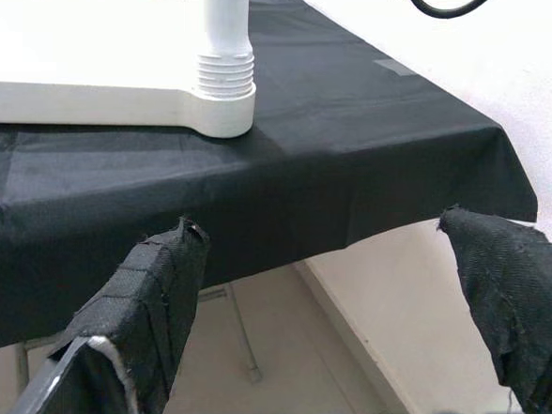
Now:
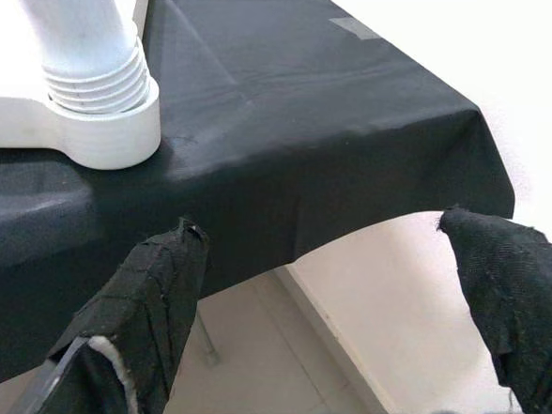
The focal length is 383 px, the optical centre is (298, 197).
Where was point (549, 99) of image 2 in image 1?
out of view
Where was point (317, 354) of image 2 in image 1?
[356, 378]
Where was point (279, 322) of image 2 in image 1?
[318, 343]
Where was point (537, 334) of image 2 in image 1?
on the gripper
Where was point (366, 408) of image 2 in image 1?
out of view
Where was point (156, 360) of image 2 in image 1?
on the gripper
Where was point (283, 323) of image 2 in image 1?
[322, 344]
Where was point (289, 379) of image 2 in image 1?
[327, 402]
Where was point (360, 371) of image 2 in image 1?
[400, 399]
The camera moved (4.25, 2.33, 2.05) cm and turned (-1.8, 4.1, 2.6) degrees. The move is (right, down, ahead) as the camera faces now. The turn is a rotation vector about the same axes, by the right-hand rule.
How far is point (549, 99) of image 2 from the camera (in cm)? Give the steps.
Same point in image 1: out of view, so can't triangulate
Depth ≈ 33.6 cm
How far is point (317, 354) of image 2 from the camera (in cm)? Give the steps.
Same point in image 1: (356, 378)
Lens distortion: small
Without the rotation = (356, 378) rotated by (1.8, -4.1, -2.6) degrees = (335, 360)
Shift in x = 335 − 317 = 18 px
Pixels from centre = 335 − 298 = 37 px
Depth = (focal length × move right − pixels from centre × move ahead) / shift = (383 × 4.25 − 37 × 2.05) / 18 = (1627.75 − 75.85) / 18 = 1551.9 / 18 = 86.2 cm
